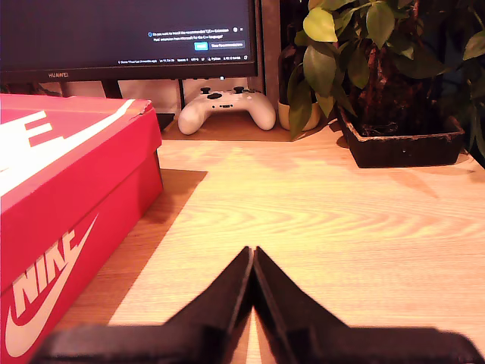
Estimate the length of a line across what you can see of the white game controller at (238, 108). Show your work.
Physical span ≈ 14.5 cm
Edge pixels: (181, 112), (271, 106)
Span in the image = √((271 − 181)² + (112 − 106)²) = 90 px
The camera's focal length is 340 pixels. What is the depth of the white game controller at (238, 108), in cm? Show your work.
Depth = focal length × physical span / span in the image = 340 × 14.5 / 90 = 54.8 cm
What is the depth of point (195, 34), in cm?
41.1
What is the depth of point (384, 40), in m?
0.333
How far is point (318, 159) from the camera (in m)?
0.457
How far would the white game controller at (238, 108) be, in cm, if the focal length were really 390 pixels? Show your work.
Depth = focal length × physical span / span in the image = 390 × 14.5 / 90 = 62.8 cm
